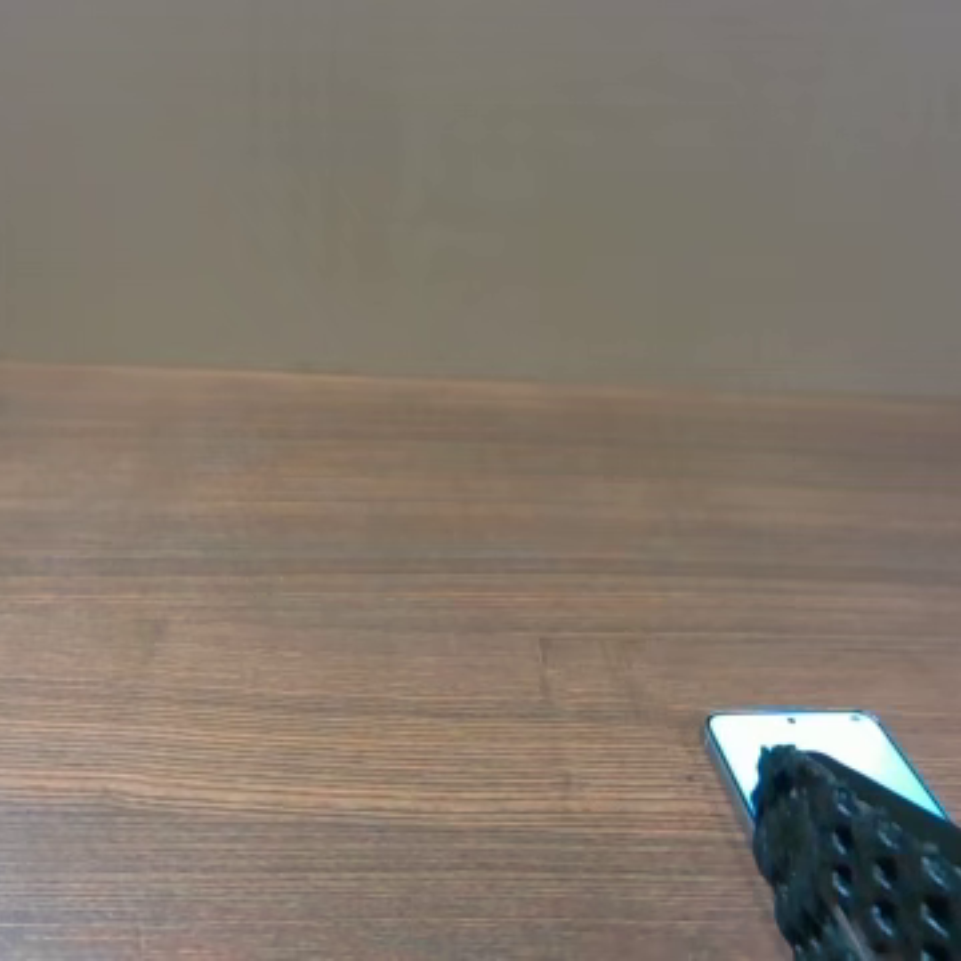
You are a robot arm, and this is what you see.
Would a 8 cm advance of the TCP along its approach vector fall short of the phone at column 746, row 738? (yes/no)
Yes.
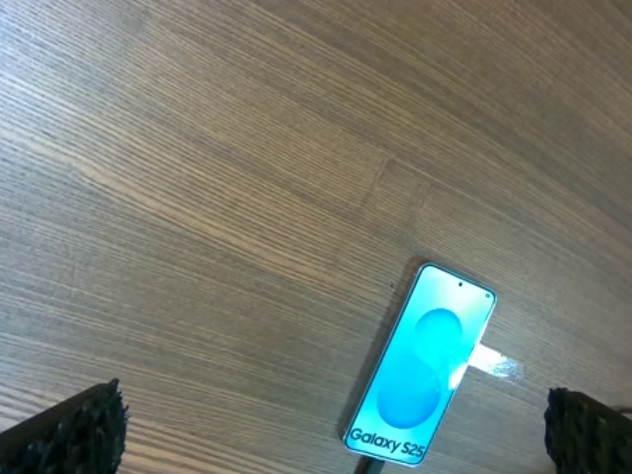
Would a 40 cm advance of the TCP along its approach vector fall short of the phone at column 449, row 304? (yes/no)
No.
